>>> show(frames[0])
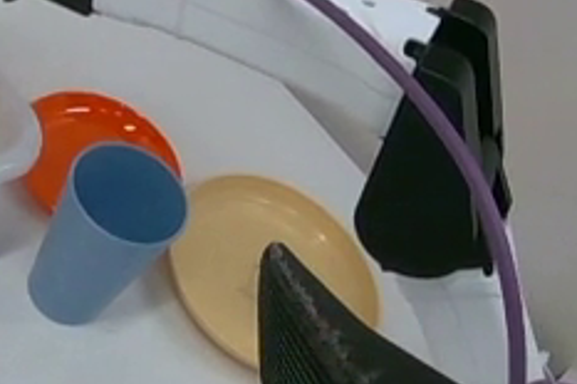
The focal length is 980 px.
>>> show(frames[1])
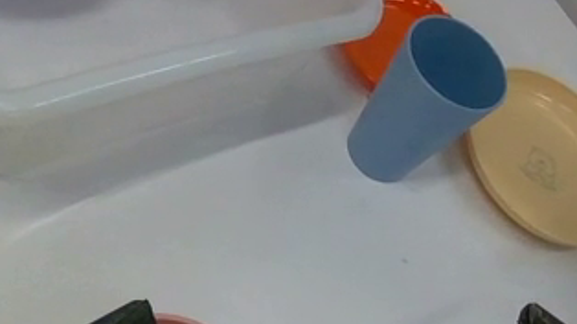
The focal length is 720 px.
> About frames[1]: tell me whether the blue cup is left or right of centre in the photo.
right
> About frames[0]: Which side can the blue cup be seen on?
left
